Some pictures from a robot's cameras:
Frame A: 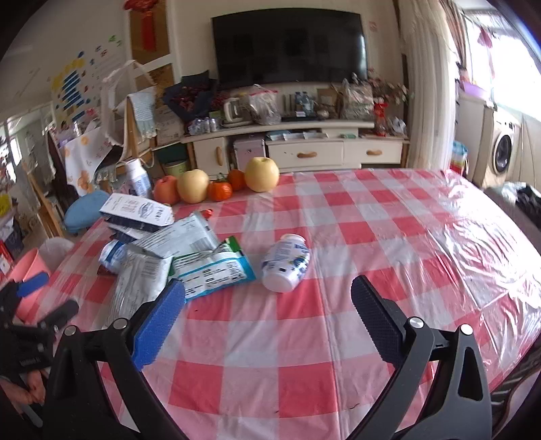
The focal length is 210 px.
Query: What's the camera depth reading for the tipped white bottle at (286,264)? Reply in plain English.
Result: From the look of it, the tipped white bottle at (286,264) is 24.3 centimeters from the camera.
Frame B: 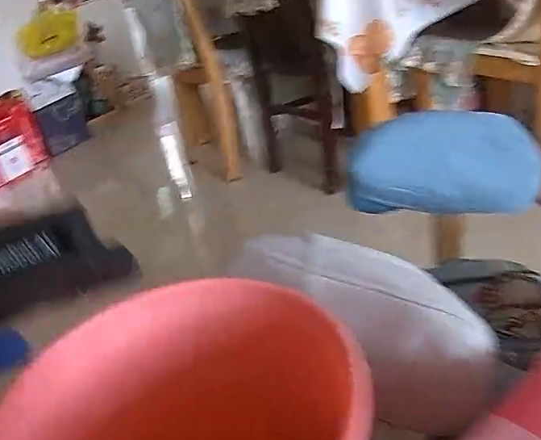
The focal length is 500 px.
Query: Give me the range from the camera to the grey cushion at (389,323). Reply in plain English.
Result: The grey cushion at (389,323) sits 33.3 centimeters from the camera.
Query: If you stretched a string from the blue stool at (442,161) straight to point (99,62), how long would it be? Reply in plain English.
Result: Going straight from the blue stool at (442,161) to point (99,62) covers 302.6 centimeters.
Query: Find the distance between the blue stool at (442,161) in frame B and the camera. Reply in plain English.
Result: The blue stool at (442,161) in frame B lies at roughly 58.7 centimeters from the camera.
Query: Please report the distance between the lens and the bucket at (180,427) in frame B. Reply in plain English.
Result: The camera is separated from the bucket at (180,427) in frame B by 30.4 centimeters.
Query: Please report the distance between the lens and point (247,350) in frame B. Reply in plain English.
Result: The camera is separated from point (247,350) in frame B by 29.3 centimeters.
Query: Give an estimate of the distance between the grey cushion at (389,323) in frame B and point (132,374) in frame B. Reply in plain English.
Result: The 3D distance between the grey cushion at (389,323) in frame B and point (132,374) in frame B comes to 17.9 centimeters.
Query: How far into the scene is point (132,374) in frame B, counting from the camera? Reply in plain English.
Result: The distance between the lens and point (132,374) in frame B is 29.9 centimeters.
